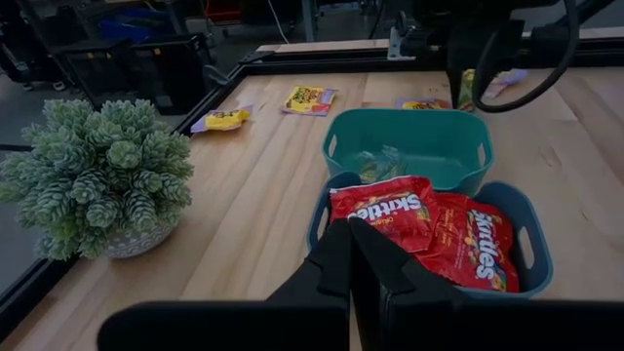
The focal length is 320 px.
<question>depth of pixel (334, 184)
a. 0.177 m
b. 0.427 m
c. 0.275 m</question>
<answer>c</answer>
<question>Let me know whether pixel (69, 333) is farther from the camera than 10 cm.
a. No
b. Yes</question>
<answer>b</answer>
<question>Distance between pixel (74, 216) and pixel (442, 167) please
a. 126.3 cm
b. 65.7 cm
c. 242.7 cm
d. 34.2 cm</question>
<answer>d</answer>
